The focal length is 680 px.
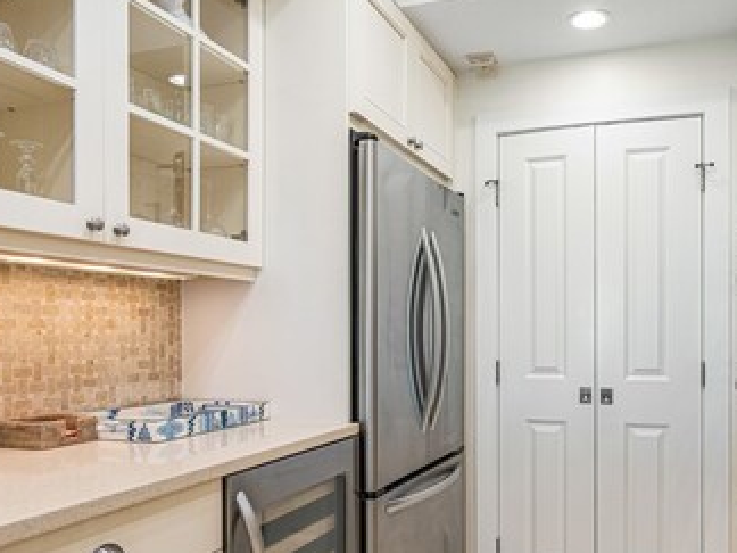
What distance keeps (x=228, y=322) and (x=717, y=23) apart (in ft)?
6.80

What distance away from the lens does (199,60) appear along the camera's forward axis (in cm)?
201

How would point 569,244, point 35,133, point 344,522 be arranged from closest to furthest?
point 35,133, point 344,522, point 569,244

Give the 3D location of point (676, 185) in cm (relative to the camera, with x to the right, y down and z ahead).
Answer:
(122, -36, 260)

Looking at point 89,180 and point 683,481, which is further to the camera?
point 683,481

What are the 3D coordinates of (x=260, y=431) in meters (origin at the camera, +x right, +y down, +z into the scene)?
(-0.29, 0.43, 1.87)

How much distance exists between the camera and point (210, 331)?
228 centimetres

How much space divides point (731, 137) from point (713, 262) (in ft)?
1.60

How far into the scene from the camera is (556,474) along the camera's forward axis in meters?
2.71

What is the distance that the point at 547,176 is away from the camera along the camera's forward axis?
9.26 ft

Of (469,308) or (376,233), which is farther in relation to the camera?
(469,308)

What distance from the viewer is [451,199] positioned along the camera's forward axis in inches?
106

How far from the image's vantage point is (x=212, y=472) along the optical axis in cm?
142

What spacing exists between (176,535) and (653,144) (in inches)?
88.7

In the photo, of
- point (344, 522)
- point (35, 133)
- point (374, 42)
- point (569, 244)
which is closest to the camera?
point (35, 133)

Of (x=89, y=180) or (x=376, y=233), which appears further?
(x=376, y=233)

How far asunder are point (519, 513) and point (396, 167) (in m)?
1.55

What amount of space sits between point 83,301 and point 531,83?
76.8 inches

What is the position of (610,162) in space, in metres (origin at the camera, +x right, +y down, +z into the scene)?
(0.99, -0.46, 2.71)

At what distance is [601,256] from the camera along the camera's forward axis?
270 cm

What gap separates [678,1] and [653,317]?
3.75ft

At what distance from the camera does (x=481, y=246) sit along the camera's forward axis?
2906 millimetres

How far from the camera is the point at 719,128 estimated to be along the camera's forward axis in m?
2.55
